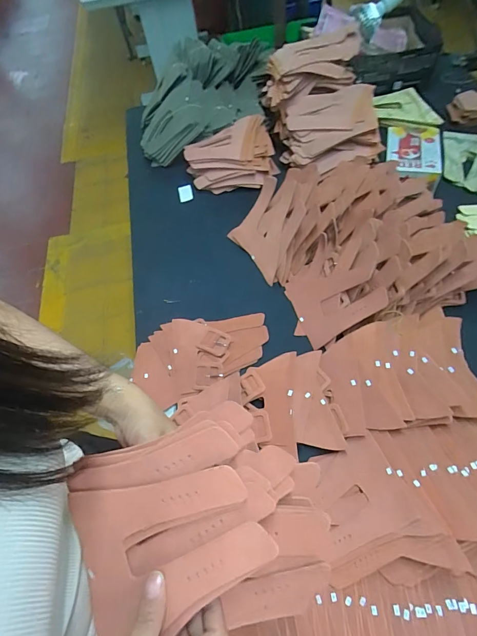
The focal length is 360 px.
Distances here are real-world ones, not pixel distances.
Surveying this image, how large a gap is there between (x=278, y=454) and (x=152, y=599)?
141 mm

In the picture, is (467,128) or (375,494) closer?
(375,494)

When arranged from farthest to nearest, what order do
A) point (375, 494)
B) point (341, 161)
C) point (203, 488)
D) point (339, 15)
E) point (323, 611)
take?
point (339, 15) > point (341, 161) > point (375, 494) > point (323, 611) > point (203, 488)

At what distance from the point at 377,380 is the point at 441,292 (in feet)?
0.676

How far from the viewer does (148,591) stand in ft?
0.872

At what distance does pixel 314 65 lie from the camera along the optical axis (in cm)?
77.4

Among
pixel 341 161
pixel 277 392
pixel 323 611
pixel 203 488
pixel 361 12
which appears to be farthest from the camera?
pixel 361 12

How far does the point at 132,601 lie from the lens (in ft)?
0.947

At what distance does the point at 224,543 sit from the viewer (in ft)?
0.898

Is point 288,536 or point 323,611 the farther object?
point 323,611

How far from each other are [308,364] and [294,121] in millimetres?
554

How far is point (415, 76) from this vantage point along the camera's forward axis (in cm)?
93.4

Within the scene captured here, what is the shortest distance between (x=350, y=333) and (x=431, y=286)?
0.164 m

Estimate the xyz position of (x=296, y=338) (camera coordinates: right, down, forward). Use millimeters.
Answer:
(104, 37, 641)

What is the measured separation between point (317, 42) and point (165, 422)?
0.876 meters

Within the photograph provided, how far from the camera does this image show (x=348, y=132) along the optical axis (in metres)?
0.734

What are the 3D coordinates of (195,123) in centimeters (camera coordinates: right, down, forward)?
(-10.2, -45.7, 83.4)

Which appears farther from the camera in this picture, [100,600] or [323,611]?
[323,611]

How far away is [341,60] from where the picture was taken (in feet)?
2.580

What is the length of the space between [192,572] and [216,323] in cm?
43.3

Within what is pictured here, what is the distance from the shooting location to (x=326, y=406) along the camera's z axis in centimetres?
53.7

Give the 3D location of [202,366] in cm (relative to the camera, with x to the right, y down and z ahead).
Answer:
(-6.1, 8.2, 59.8)

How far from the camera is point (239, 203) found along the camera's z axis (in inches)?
32.62
